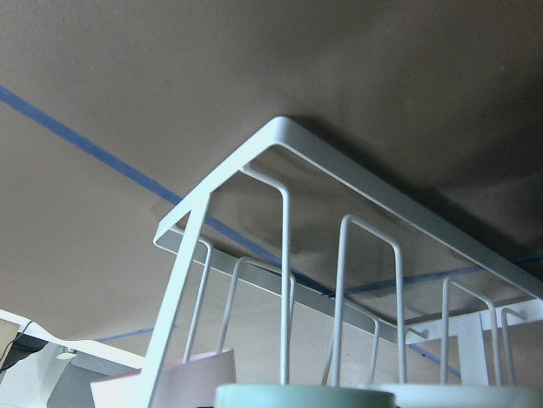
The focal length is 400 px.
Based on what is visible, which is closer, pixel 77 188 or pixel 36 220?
pixel 77 188

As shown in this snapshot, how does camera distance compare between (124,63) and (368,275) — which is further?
(368,275)

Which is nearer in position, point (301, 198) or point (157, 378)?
point (157, 378)

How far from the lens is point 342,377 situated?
0.520 meters

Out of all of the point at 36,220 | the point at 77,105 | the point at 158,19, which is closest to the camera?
the point at 158,19

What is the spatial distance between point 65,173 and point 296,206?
129 mm

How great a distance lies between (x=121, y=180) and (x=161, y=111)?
66mm

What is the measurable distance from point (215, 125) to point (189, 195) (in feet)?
0.190

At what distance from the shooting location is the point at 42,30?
147 mm

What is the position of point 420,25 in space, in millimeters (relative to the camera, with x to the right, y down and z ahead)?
(47, -56, 127)

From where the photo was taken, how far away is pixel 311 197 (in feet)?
0.693

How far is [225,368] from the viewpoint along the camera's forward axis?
0.682 feet

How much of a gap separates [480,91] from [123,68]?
5.24 inches

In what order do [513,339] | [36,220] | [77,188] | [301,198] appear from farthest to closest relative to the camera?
1. [513,339]
2. [36,220]
3. [77,188]
4. [301,198]

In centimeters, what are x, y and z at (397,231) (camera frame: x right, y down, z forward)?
(7.0, 1.5, 22.7)

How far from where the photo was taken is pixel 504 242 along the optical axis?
0.221 metres

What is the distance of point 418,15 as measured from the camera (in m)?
0.124

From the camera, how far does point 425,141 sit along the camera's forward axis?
0.551 feet

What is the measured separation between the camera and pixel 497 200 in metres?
0.192

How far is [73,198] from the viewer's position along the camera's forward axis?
245 millimetres

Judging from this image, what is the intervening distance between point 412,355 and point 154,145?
1.149ft

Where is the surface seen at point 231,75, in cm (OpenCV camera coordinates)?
(-1.5, -4.8, 15.3)
